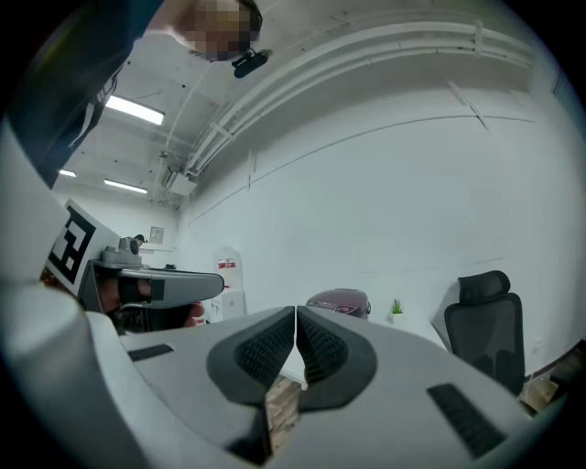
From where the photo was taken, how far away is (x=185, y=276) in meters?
0.118

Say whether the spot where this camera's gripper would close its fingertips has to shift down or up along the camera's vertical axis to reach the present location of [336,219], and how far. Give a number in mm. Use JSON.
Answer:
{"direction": "up", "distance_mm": 182}

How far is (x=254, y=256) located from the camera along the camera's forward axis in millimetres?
1442

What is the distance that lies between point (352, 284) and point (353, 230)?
36.8cm

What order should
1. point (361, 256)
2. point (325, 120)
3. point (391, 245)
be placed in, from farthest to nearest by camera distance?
point (325, 120)
point (361, 256)
point (391, 245)

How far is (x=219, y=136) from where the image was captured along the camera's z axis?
154.3 centimetres

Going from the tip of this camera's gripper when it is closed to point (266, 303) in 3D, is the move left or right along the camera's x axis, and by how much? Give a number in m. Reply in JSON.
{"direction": "left", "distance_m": 0.276}

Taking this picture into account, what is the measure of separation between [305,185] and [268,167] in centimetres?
62.8

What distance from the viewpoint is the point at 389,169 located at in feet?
2.650

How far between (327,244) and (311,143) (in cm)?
100.0

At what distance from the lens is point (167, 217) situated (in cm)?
370.8

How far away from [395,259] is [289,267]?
79.7cm

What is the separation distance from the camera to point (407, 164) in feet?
2.413

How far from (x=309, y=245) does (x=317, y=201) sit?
362 mm

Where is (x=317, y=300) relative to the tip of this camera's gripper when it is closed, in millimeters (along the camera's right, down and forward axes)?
(100, 226, 463)

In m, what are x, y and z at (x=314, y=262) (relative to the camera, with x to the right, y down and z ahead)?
(0.142, 0.196, 1.044)

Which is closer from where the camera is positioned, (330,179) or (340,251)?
(340,251)

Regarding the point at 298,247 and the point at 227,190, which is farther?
the point at 227,190

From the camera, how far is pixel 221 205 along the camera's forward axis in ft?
6.746

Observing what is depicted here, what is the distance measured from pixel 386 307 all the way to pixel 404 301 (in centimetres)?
11.3

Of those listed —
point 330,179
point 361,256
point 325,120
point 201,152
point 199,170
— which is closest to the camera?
point 361,256

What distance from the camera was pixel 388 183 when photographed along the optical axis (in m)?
0.806

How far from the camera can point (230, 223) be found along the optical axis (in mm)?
1813

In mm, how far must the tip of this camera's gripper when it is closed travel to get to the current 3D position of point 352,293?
607

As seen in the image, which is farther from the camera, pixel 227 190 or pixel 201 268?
pixel 201 268

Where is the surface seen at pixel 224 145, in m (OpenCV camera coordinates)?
(-1.013, -1.308, 1.631)

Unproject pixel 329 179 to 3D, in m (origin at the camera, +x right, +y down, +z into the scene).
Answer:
(0.270, -0.464, 1.063)
